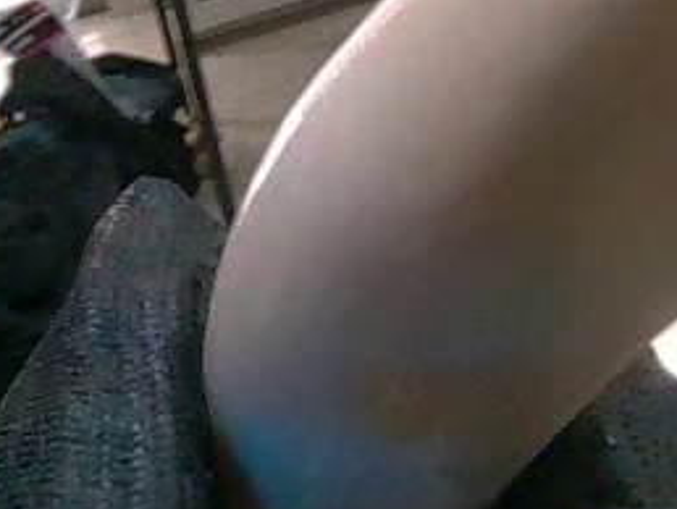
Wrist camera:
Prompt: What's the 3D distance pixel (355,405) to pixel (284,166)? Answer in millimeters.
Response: 14 mm

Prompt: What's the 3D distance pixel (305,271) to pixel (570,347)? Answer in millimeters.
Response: 15 mm

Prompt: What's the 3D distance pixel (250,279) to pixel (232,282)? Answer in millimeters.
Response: 2 mm

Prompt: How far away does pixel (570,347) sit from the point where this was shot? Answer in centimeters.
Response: 5.9 cm

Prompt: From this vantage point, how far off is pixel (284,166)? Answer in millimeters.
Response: 60 mm

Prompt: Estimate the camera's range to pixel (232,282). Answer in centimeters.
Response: 6.3 cm

